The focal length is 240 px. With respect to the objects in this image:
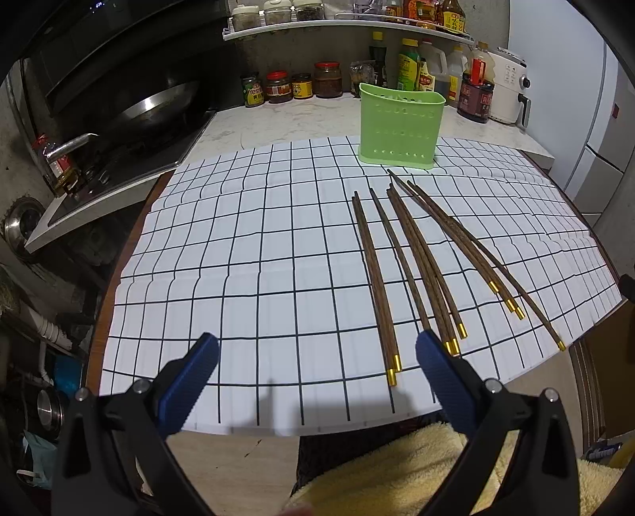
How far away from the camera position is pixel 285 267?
0.28m

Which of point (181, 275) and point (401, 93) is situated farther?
point (401, 93)

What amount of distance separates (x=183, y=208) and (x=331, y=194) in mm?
244

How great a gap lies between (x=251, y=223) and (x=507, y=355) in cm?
35.8

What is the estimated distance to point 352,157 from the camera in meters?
0.42

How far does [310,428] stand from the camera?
0.18 m

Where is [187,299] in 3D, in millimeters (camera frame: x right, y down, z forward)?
(-151, 38, 257)

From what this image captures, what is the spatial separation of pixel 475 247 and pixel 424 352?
241 millimetres

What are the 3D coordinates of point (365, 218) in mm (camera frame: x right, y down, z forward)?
(64, -66, 316)

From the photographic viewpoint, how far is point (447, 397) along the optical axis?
0.245 feet

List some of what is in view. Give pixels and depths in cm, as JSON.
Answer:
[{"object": "green holder", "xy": [401, 127], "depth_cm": 33.5}]

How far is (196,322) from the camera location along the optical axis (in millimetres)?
241

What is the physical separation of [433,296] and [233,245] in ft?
0.82

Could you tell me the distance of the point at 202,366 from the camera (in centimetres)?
8.9

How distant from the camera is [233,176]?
1.320 feet

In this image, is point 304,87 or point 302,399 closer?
point 302,399

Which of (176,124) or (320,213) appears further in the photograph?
(176,124)

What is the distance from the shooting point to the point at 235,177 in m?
0.40
